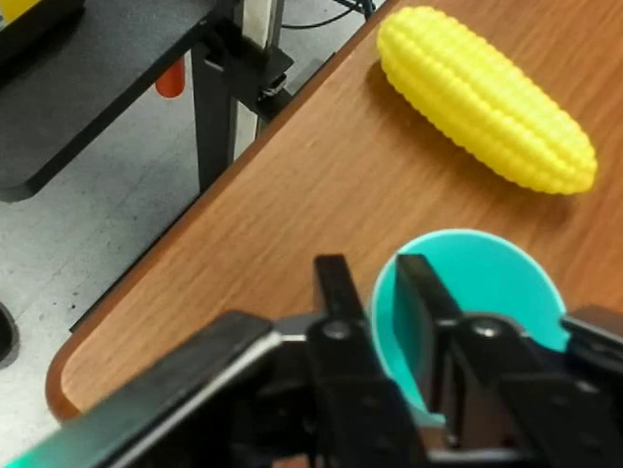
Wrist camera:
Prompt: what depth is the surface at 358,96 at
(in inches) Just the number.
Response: 10.5

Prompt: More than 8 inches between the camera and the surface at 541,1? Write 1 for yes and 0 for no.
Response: 1

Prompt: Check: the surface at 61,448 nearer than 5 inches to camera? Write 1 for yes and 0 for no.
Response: 1

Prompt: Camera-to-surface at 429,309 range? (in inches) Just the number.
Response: 5.6

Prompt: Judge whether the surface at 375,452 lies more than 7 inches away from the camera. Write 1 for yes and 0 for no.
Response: 0

